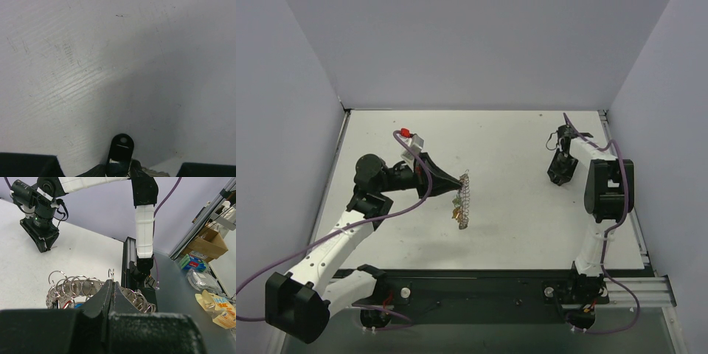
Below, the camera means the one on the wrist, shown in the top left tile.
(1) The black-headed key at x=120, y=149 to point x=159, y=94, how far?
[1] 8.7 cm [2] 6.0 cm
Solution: 2
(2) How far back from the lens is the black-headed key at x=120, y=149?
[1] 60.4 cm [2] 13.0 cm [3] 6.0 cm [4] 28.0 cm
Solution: 2
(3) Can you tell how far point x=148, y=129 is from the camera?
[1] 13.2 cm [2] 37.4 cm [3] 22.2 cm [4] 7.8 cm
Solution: 1
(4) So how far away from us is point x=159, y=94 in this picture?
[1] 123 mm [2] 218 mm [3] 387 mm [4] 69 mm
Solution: 1
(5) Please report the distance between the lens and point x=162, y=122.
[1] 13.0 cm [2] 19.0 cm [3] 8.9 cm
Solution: 1
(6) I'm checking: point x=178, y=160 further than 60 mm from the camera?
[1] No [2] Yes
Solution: 2
